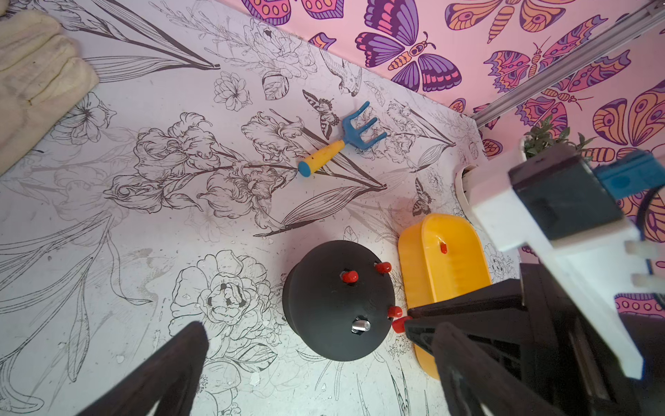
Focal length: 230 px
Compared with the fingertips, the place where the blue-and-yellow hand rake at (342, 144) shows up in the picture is higher.
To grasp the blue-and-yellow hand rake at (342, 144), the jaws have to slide right.
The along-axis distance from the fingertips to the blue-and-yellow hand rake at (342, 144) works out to 34.4 cm.
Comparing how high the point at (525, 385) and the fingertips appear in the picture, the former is lower.
